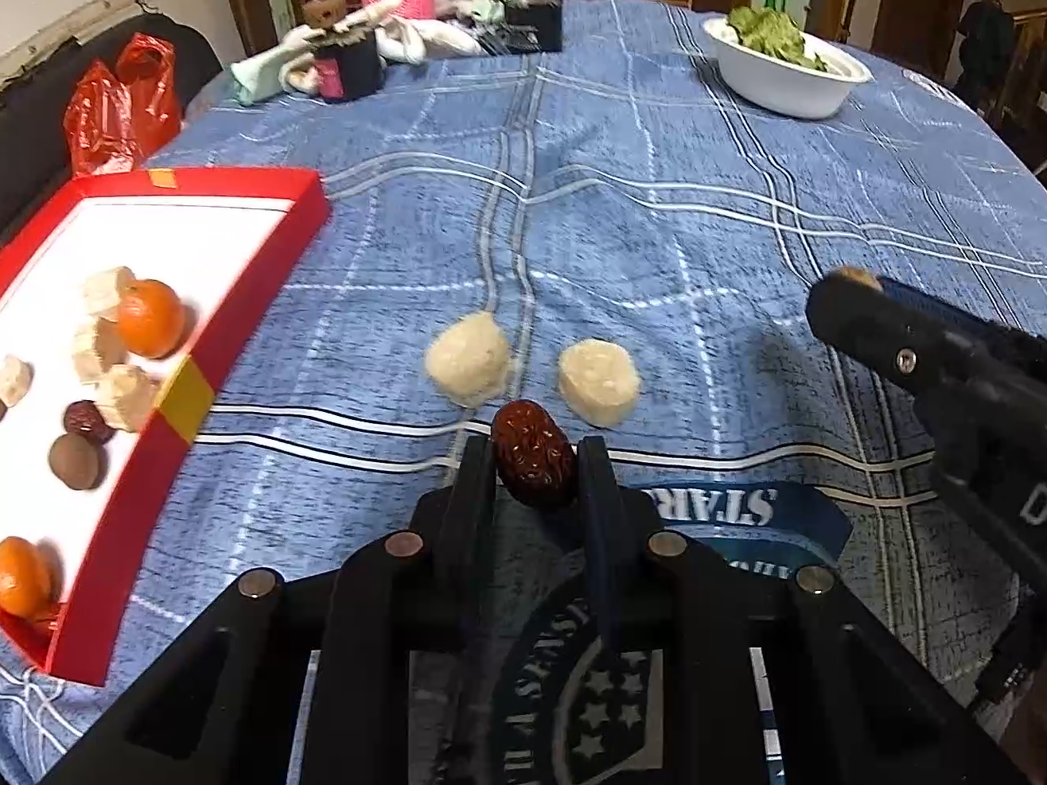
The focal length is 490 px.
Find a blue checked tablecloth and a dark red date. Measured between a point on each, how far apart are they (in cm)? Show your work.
Blue checked tablecloth: at (638, 214), depth ≈ 21.9 cm
Dark red date: at (533, 454), depth ≈ 11.6 cm
Gap across the image ≈ 9.5 cm
Depth gap = 21.9 - 11.6 = 10.3 cm
Total distance = sqrt(gap across the image^2 + depth gap^2) = sqrt(9.5^2 + 10.3^2) = 14.0 cm
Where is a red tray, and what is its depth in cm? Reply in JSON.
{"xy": [254, 311], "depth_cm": 19.1}
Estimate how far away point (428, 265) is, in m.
0.21
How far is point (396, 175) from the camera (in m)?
0.26
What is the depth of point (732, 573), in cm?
6.9
